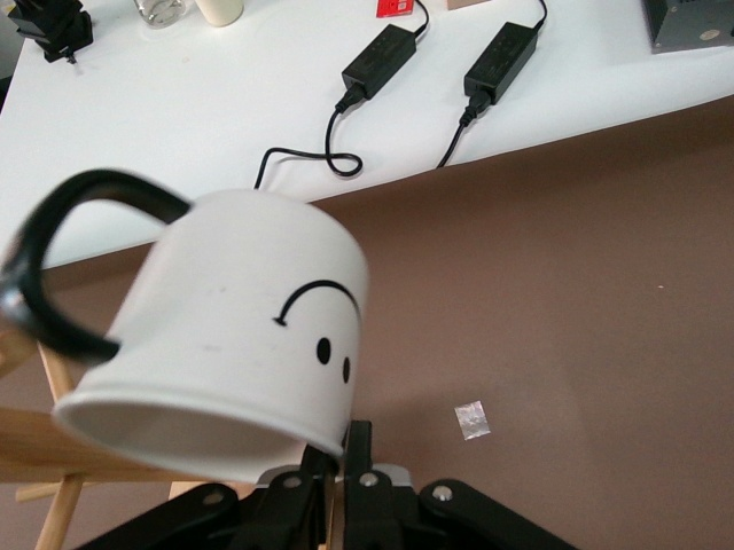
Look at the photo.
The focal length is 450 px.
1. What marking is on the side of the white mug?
It has a simple black smiley face, which appears upside down here.
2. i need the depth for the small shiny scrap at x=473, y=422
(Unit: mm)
402 millimetres.
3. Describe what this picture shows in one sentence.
A gripper holds a tilted white mug with a black handle above a brown surface, with a white tabletop holding black power adapters beyond it.
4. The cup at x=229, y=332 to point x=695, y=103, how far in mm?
592 millimetres.
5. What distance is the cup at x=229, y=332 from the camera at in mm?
127 millimetres.
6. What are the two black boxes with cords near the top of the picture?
Power adapters
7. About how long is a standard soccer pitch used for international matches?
About 105 metres
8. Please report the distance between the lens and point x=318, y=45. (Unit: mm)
675 millimetres.
